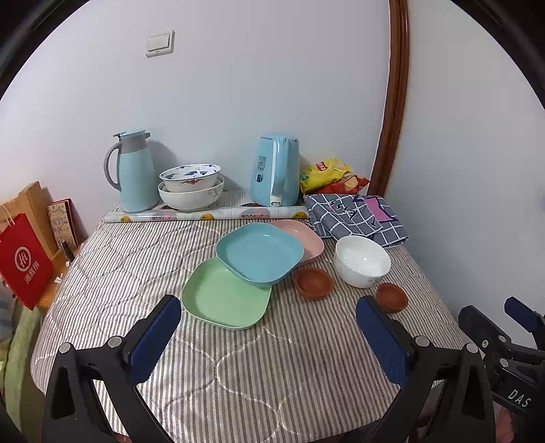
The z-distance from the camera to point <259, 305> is 332 millimetres.
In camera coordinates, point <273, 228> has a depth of 422 millimetres.
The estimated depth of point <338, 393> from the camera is 223 millimetres.
